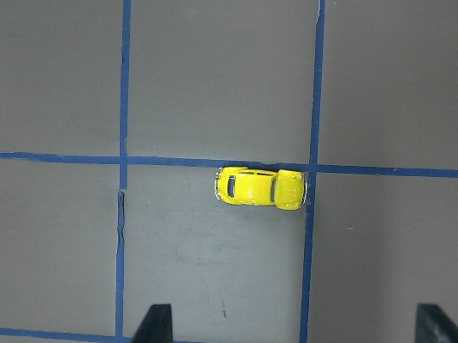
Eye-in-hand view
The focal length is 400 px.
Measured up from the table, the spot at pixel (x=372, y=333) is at 0 cm.
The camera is 50 cm above the table.
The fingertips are 34 cm off the table.
